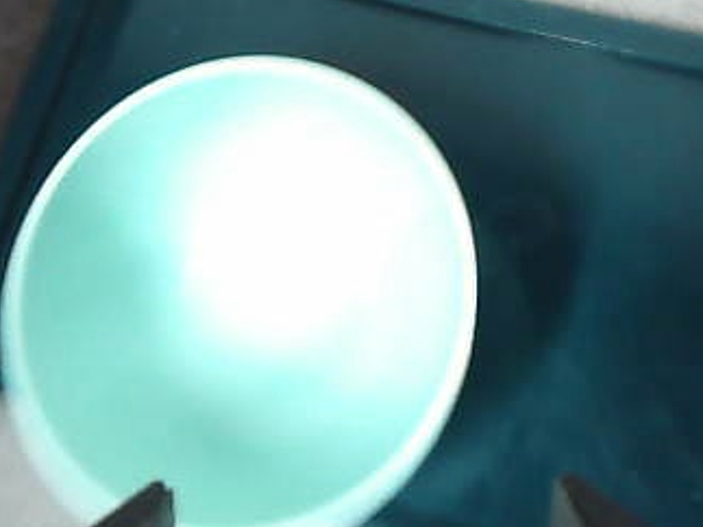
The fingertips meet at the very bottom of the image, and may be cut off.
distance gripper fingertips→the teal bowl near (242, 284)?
179 millimeters

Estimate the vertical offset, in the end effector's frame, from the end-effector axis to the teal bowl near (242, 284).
37 millimeters down

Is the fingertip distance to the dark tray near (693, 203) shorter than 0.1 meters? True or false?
false

